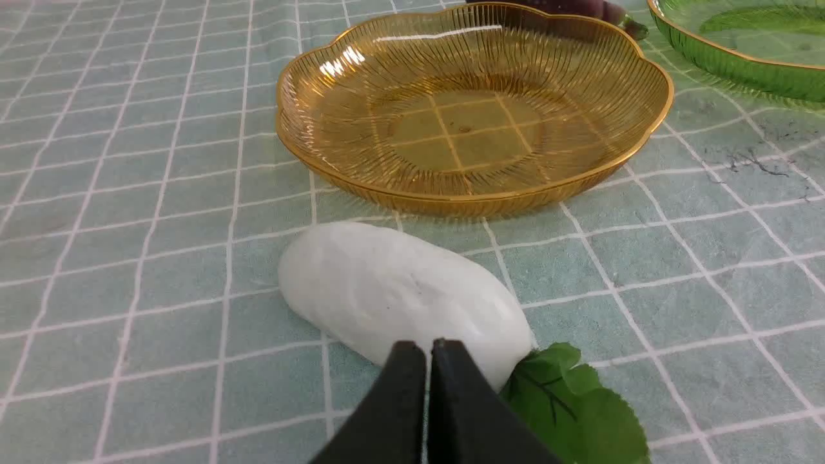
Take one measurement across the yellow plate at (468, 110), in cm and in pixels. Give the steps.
Real size ~ 23.3 cm
Edges: (276, 118), (671, 101)
Size in pixels = sqrt((671 - 276)**2 + (118 - 101)**2) = 395 px
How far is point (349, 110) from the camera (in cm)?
42.1
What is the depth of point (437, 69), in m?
0.449
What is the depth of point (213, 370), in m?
0.268
